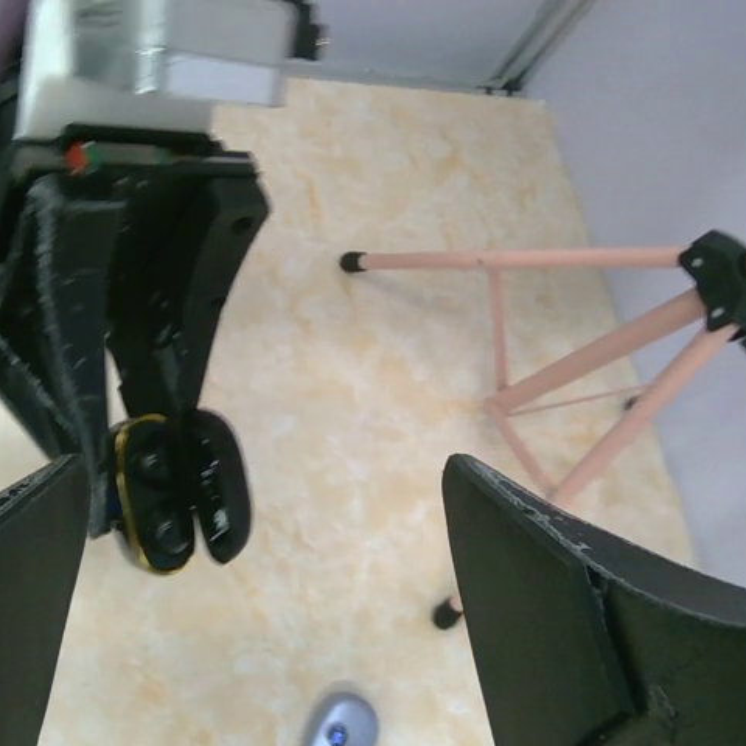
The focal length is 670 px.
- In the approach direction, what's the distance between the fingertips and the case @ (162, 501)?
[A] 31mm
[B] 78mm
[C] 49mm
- [A] 31mm
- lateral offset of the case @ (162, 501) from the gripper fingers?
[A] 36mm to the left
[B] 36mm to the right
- [A] 36mm to the left
